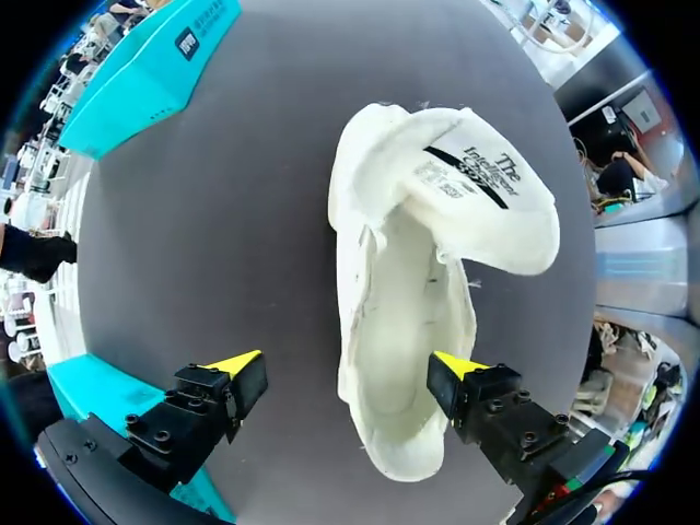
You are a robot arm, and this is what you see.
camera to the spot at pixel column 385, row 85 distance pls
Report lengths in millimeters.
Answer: 215 millimeters.
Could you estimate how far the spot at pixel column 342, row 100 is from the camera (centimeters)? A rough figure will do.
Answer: 22 centimeters.
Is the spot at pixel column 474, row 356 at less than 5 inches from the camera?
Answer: Nope.
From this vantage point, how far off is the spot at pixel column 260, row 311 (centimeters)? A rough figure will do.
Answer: 21 centimeters.
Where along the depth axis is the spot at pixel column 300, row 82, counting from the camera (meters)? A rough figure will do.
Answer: 0.22 meters.
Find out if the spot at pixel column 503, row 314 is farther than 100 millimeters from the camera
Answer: Yep.
